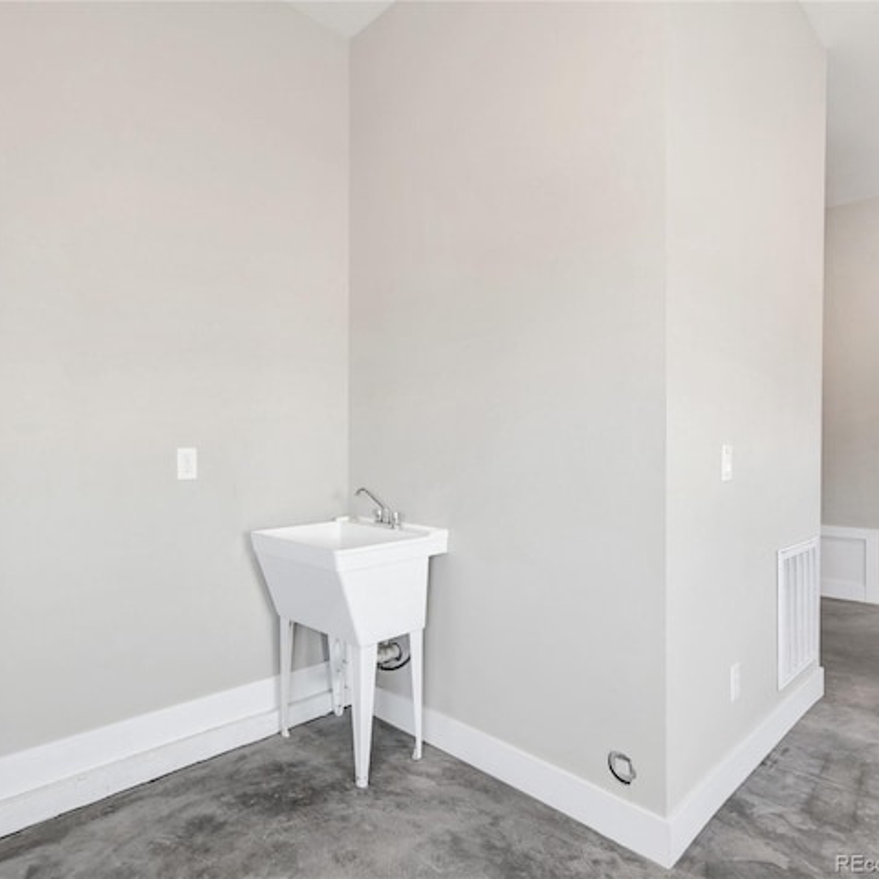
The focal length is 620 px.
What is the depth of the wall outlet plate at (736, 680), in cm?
211.6
